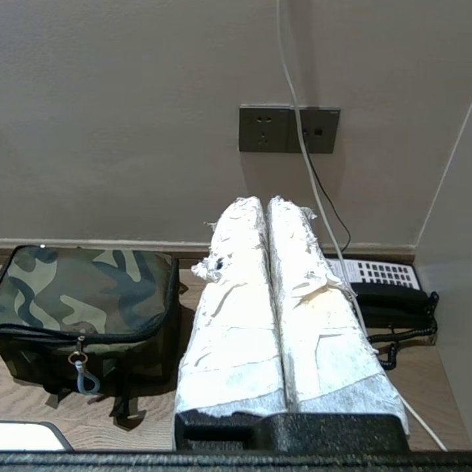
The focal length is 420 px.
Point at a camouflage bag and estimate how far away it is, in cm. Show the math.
Location: (78, 313)
Edge pixels: (74, 391), (82, 249)
Span in the image = sqrt((82 - 74)^2 + (391 - 249)^2) = 142 px
Actual span ≈ 26.7 cm
Distance from the camera = focal length * actual span / span in the image = 420 * 26.7 / 142 = 79.0 cm
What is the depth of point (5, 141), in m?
0.815
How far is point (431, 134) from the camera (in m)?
0.778
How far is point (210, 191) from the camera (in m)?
0.882
